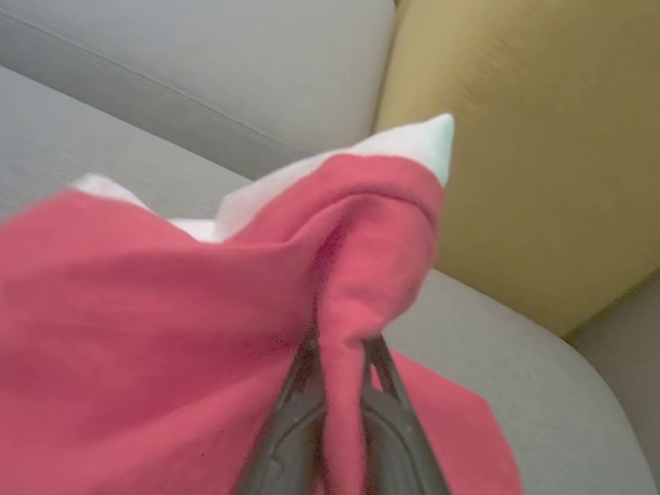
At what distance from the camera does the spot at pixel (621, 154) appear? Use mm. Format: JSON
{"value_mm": 367}
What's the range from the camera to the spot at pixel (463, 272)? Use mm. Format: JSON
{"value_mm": 465}
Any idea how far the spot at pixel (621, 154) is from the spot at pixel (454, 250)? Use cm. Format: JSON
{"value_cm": 16.7}
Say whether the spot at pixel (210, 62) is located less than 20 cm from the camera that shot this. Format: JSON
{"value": false}
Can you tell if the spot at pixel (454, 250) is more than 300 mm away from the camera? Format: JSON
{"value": true}
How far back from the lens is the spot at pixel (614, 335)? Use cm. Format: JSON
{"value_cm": 47.5}
